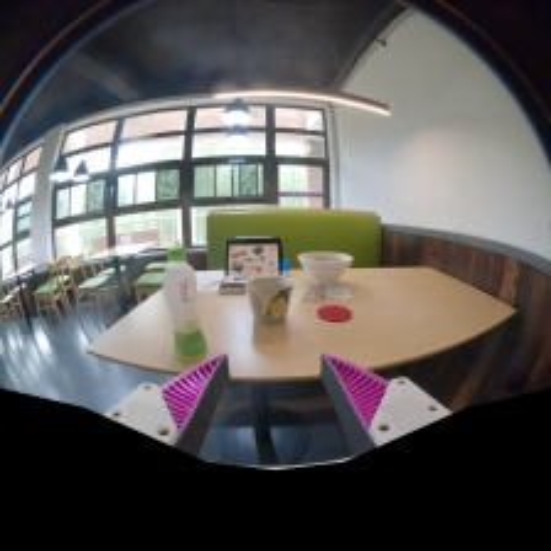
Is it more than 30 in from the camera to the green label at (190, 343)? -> No
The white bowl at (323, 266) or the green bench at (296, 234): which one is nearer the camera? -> The white bowl
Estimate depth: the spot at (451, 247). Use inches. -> 31.7 in
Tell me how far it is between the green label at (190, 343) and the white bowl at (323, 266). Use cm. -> 48.3 cm
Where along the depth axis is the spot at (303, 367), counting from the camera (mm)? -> 320 mm
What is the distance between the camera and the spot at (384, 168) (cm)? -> 178.3 cm
